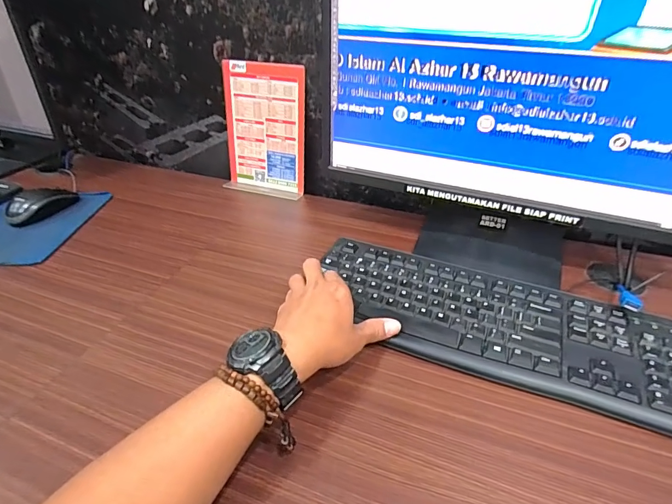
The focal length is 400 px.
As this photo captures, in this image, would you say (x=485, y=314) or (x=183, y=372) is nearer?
(x=183, y=372)

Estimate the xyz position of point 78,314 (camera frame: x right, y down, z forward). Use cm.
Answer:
(-29.6, 7.2, 45.8)

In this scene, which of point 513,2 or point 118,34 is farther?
point 118,34

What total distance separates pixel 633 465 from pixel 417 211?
449 mm

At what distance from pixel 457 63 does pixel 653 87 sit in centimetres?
19.3

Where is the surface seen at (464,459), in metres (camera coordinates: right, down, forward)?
(0.107, 0.172, 0.330)

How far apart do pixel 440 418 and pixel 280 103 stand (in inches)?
20.96

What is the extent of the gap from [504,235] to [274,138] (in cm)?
41.1

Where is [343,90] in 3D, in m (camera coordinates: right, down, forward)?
(0.010, -0.213, 0.524)

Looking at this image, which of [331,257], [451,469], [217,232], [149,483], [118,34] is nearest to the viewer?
[149,483]

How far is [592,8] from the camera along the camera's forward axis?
38.1 cm

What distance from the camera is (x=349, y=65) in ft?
1.658

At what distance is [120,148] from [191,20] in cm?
35.7

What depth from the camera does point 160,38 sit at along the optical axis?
69.4 cm

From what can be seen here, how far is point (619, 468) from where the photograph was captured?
32.1 cm

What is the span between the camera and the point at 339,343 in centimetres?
34.7

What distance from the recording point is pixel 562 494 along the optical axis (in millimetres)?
308

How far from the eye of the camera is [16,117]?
28.23 inches

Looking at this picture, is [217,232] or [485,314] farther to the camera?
[217,232]

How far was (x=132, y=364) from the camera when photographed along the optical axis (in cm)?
39.9

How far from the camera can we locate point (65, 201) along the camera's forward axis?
2.169 feet

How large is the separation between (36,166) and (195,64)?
1.329 ft

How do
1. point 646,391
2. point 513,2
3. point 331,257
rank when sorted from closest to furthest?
1. point 646,391
2. point 513,2
3. point 331,257
